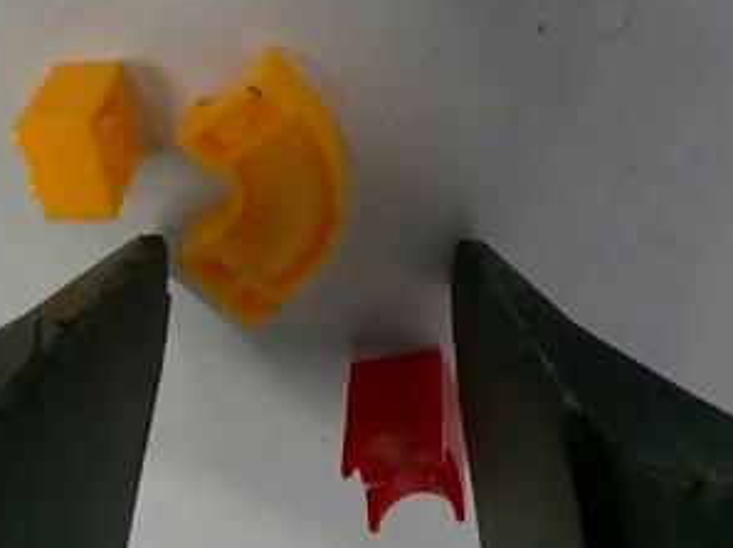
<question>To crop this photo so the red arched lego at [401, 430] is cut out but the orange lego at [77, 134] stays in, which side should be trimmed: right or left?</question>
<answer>right</answer>
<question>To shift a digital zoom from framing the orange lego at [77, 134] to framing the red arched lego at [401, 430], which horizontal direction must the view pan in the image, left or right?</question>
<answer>right</answer>
